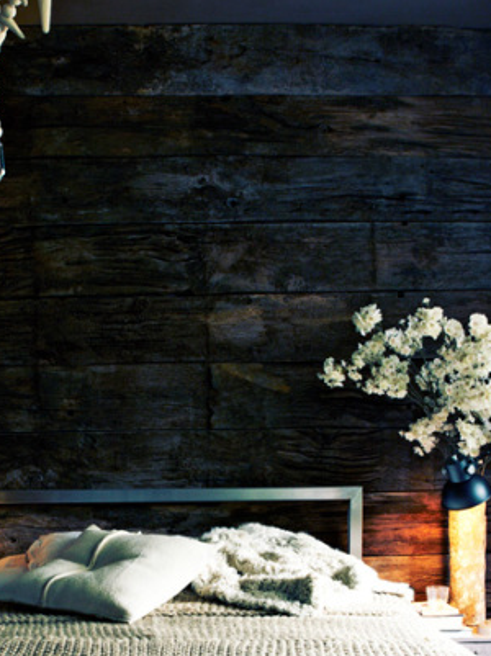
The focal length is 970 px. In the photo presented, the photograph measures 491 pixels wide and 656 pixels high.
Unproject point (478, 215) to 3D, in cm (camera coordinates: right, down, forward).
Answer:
(86, -41, 378)

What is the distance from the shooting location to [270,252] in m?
3.67

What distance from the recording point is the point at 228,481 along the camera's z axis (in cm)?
357

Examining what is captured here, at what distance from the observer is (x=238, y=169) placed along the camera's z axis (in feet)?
12.1

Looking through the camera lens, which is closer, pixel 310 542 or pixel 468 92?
pixel 310 542

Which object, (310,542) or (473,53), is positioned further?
(473,53)

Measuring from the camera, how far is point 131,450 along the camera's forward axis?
3540 millimetres

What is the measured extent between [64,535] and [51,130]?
1.51 metres

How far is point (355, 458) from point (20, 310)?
136 centimetres

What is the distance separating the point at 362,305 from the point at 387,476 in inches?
25.4

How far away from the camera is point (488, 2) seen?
3.63 m

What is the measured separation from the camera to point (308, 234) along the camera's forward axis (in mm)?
3694

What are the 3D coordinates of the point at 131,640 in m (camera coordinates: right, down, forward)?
(-0.26, 0.73, 2.19)

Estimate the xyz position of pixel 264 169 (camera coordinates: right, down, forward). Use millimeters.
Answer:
(63, -577, 3690)

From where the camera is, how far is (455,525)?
11.1 feet

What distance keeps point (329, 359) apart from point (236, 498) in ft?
1.99

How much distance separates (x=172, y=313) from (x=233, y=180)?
0.54m

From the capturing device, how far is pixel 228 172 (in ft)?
12.1

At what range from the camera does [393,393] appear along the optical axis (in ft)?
11.1

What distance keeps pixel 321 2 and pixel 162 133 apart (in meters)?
0.70
